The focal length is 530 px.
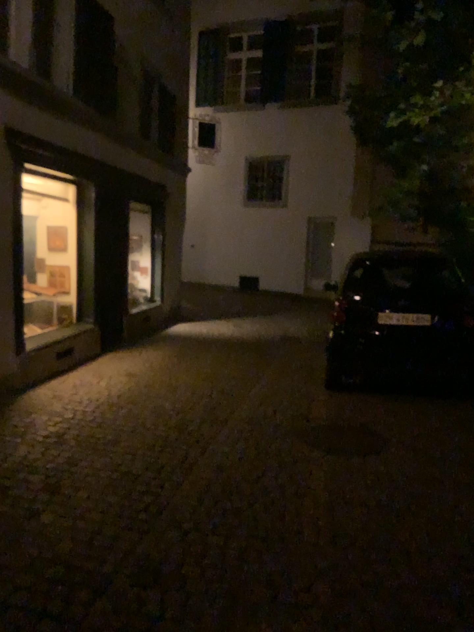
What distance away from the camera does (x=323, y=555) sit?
269 centimetres

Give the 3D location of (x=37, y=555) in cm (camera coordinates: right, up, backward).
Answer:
(-98, -121, -261)

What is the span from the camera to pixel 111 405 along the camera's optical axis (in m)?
4.93

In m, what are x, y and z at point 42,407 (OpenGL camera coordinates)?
(-1.72, -0.87, -4.73)

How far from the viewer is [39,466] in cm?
355

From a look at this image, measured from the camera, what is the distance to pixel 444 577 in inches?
98.4

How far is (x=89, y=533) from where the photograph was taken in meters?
2.83

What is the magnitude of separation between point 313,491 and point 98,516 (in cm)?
133

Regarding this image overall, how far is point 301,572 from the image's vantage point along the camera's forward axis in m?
2.55

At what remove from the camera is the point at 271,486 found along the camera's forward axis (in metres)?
3.46

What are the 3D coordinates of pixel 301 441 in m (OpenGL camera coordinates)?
(0.52, -1.07, -4.28)

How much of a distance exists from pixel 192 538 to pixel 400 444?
2.07 metres

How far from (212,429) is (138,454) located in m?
0.80

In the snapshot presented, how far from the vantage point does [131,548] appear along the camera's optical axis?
8.94 ft

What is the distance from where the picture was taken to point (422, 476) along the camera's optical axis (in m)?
3.63
